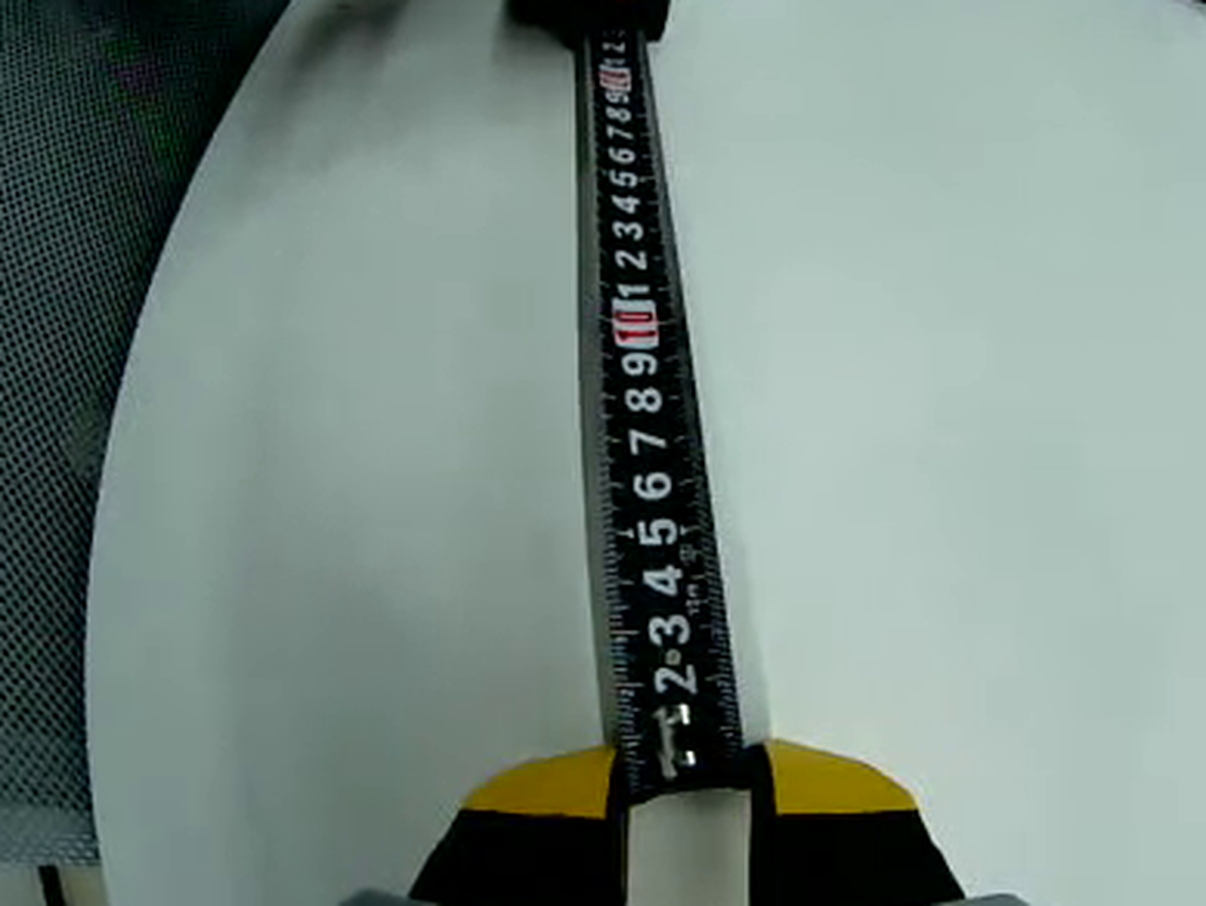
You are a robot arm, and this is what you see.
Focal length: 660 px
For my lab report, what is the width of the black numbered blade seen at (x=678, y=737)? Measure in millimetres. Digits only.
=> 20
